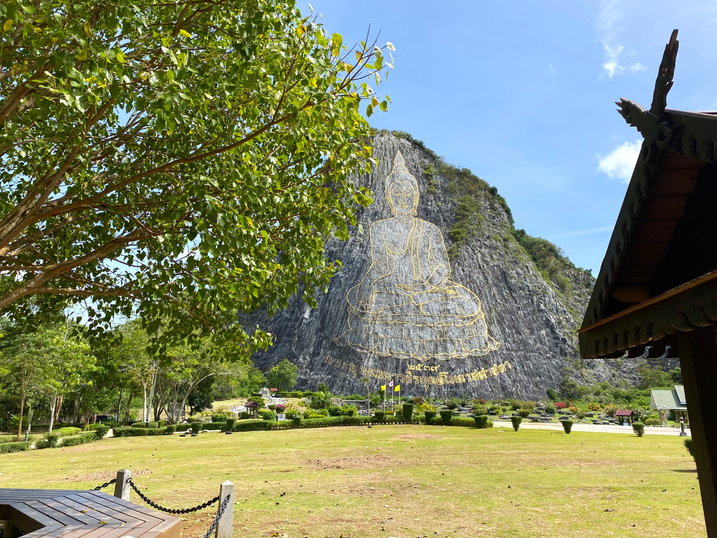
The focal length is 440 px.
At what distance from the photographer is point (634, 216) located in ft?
9.41

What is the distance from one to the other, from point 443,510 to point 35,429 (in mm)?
38845

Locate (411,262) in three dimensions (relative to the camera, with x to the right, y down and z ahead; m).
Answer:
(6.48, -0.83, 53.94)

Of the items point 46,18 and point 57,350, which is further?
point 57,350

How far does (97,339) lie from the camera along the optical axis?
273 inches

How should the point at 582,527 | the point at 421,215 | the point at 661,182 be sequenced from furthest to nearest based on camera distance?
1. the point at 421,215
2. the point at 582,527
3. the point at 661,182

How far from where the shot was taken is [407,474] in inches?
426

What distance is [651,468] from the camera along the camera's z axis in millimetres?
11234

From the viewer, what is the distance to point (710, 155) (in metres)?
2.09

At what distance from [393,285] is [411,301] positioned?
2.85 m

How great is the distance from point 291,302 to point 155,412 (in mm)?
27585

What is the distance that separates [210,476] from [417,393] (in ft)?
119

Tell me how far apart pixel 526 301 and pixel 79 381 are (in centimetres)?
4798

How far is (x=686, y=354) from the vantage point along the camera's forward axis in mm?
2953

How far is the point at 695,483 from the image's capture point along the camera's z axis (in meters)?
9.08

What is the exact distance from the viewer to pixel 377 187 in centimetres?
6125

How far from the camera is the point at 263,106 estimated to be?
551 centimetres

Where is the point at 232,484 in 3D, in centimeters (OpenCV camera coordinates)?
(-149, 255, 525)

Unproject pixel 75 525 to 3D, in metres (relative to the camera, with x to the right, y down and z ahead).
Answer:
(-2.58, 2.33, 4.04)

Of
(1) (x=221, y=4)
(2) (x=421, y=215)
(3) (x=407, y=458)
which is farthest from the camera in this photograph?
(2) (x=421, y=215)

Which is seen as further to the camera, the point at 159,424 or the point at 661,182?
the point at 159,424

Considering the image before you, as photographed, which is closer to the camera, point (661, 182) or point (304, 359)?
point (661, 182)

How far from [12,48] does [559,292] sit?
6917 cm
